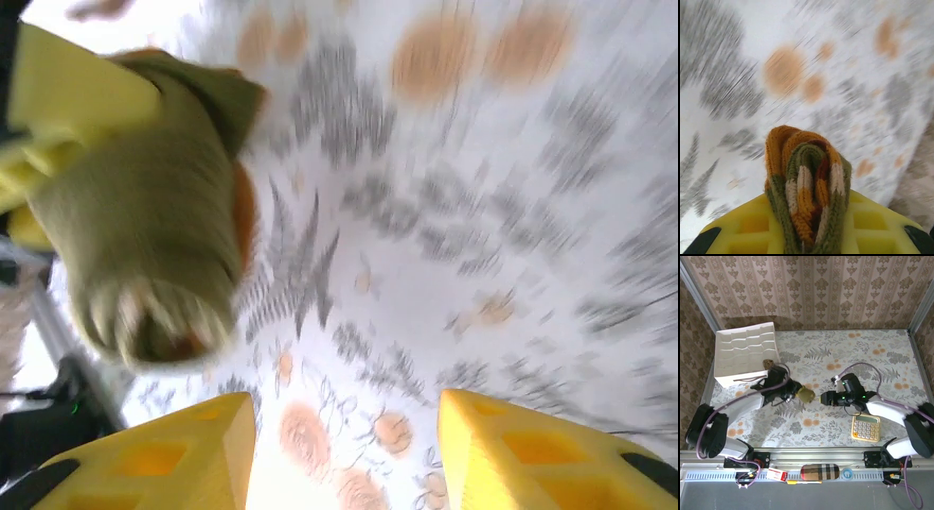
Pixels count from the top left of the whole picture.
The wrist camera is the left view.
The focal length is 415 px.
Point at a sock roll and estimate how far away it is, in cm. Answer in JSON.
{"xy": [149, 245], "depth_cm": 10.1}
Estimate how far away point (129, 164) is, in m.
0.111
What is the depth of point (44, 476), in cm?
6.0
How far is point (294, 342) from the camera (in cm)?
22.2
